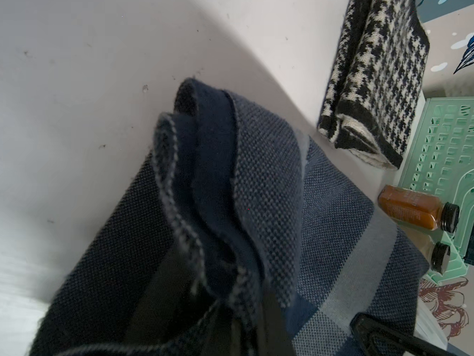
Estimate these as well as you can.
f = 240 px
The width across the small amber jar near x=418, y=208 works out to 5 centimetres.
